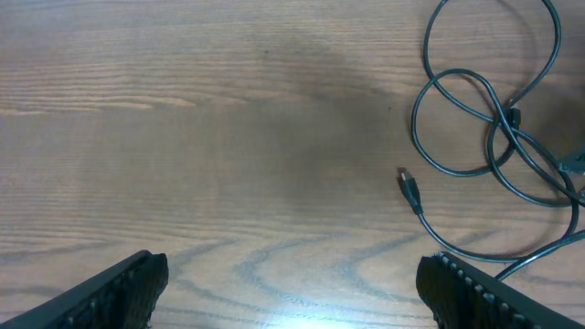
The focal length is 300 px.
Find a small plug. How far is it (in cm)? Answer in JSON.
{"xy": [407, 182], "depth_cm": 35.2}
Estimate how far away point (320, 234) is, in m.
0.348
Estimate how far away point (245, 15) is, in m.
0.450
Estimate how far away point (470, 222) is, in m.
0.341
